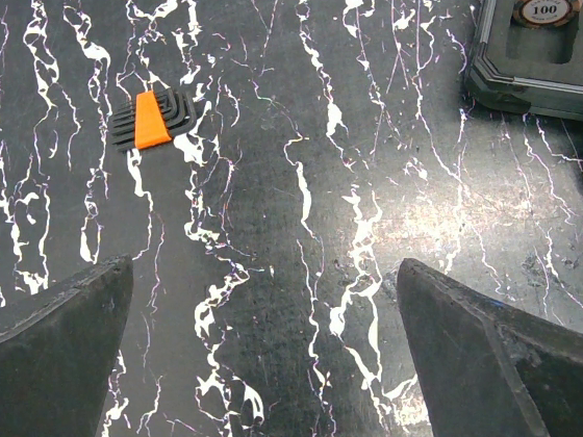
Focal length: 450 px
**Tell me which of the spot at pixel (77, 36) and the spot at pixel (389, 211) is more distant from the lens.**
The spot at pixel (77, 36)

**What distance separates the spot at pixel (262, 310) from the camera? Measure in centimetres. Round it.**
35 cm

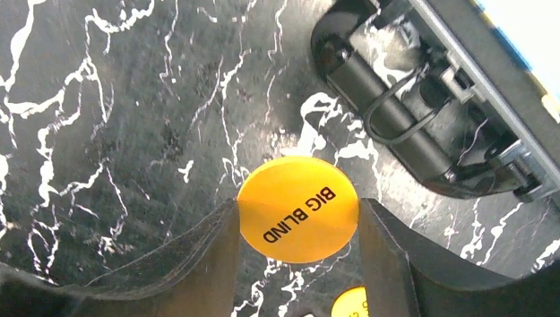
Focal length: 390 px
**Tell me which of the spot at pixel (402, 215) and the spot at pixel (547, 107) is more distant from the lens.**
The spot at pixel (402, 215)

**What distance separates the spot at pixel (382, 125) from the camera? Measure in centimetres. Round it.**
22 cm

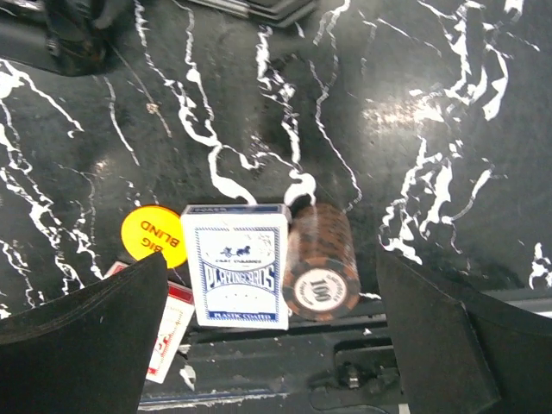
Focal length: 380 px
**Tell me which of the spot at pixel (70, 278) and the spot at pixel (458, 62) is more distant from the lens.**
The spot at pixel (70, 278)

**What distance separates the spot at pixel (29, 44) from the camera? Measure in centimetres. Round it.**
19 cm

